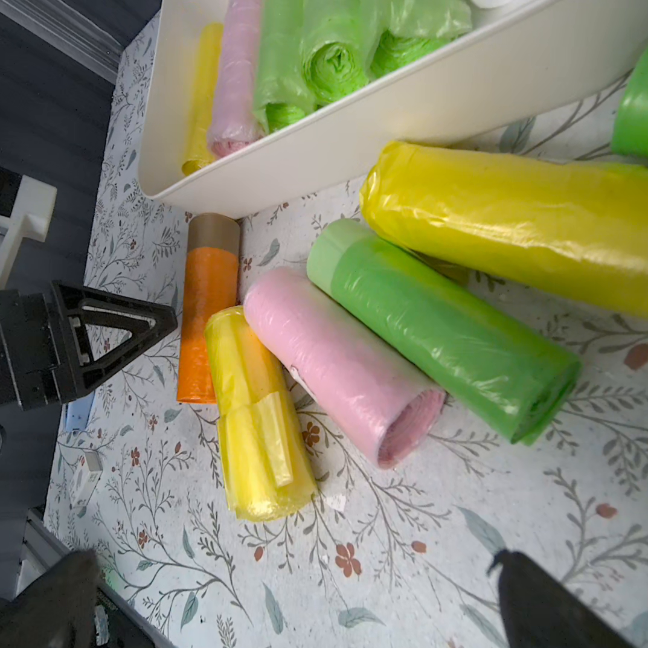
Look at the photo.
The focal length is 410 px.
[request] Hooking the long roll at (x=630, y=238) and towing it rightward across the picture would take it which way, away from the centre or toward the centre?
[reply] away from the centre
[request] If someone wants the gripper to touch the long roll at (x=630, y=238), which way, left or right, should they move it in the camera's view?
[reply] right
